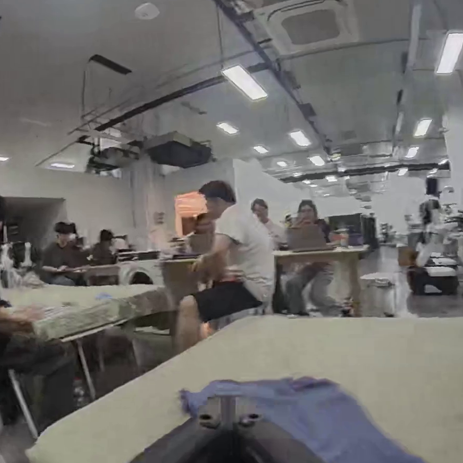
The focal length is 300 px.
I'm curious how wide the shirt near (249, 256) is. 0.29 m or so.
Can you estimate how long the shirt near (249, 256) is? I make the shirt near (249, 256) about 0.61 m.
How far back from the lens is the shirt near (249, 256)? Close to 1.77 m.
